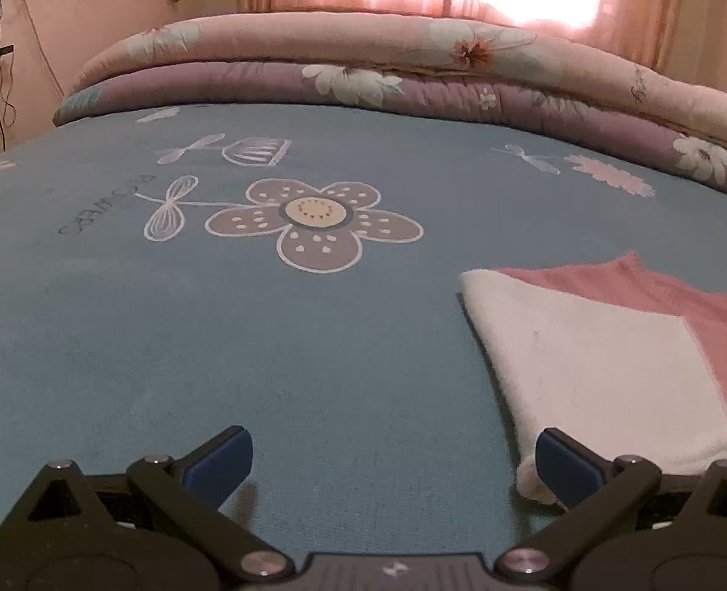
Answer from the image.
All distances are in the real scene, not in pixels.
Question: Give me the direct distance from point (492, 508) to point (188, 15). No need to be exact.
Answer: 247 centimetres

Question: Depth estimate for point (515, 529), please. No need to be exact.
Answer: 15 centimetres

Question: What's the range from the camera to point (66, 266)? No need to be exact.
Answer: 28 centimetres

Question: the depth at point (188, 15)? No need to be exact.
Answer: 184 centimetres

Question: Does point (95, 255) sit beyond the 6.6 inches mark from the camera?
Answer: Yes

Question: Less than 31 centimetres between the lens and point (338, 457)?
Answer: Yes

